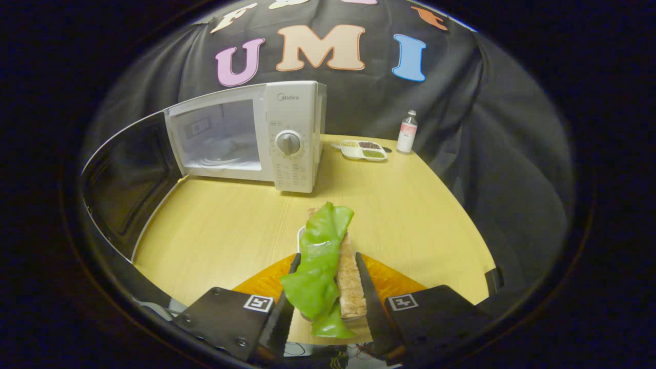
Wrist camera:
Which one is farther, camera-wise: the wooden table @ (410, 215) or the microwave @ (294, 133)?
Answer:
The wooden table
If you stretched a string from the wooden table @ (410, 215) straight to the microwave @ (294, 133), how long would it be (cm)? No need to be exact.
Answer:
About 31 cm
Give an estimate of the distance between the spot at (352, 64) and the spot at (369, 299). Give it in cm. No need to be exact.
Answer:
About 77 cm
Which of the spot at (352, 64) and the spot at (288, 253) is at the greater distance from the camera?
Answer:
The spot at (352, 64)
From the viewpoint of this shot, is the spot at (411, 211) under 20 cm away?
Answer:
No
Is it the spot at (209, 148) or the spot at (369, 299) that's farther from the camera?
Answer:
The spot at (209, 148)
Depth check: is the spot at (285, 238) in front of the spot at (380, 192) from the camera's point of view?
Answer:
Yes
